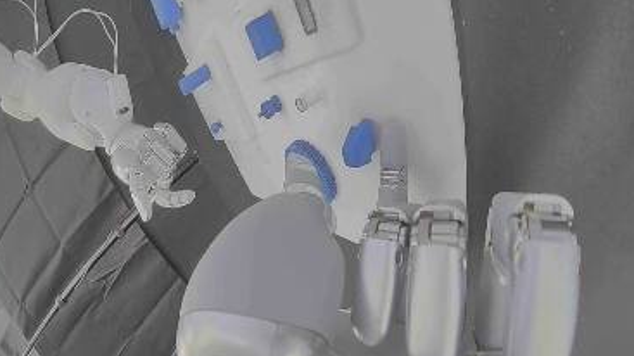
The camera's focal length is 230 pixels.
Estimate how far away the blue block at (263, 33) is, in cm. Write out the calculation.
Real span ≈ 2.1 cm
Opposite edges: (257, 18), (271, 52)
Span in pixels = √((271 - 257)² + (52 - 18)²) = 37 px
Depth = focal length × real span / span in pixels = 230 × 2.1 / 37 = 13.1 cm
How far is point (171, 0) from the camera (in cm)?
21.7
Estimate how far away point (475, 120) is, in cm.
10.9
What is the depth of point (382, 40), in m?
0.114
